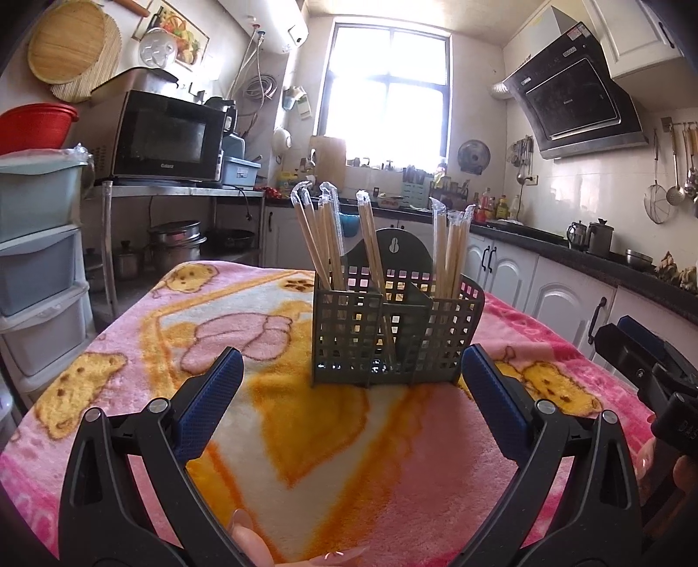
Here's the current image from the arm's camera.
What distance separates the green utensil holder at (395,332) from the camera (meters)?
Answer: I'd estimate 0.267 meters.
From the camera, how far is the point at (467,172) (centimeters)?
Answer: Estimated at 194.3 centimeters.
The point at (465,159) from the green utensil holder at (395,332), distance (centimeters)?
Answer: I get 214.5 centimeters.
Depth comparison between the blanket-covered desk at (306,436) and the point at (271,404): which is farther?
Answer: Farther: the point at (271,404)
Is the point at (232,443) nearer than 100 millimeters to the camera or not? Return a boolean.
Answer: false
